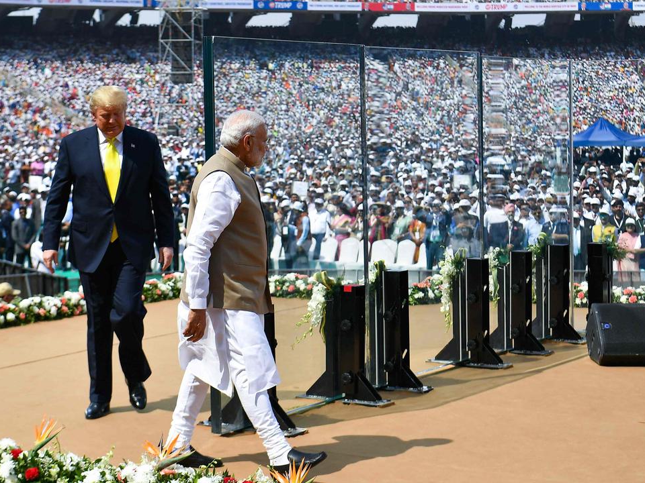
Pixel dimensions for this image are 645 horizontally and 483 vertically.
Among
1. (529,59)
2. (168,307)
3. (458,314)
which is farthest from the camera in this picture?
(168,307)

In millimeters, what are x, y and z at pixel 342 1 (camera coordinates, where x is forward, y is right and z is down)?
(30962, 639, -7530)

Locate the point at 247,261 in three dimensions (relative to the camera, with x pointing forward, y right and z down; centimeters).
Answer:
(362, -27, 7)

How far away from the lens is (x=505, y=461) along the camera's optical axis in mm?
3956

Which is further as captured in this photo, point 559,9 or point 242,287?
point 559,9

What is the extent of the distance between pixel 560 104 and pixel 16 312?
465 centimetres

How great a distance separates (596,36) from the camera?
3124 cm

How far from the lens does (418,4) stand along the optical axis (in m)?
30.6

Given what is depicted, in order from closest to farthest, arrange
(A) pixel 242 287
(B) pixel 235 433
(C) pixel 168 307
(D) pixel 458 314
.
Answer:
1. (A) pixel 242 287
2. (B) pixel 235 433
3. (D) pixel 458 314
4. (C) pixel 168 307

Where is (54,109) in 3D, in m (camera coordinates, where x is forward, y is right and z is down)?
(24.78, -6.75, -3.34)

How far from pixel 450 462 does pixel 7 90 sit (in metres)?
24.0

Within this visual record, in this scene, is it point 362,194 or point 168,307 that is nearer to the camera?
point 362,194

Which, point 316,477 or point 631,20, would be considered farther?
point 631,20

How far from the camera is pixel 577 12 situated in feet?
98.9

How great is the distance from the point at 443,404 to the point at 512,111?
2.59 meters

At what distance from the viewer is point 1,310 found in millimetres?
8026

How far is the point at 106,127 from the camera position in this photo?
4.67m

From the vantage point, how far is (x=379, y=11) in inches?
1206

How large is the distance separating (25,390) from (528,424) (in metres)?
2.71

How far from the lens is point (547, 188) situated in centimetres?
726

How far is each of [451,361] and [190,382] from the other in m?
2.92

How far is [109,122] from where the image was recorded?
15.2 ft

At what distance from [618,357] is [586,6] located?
83.8 ft
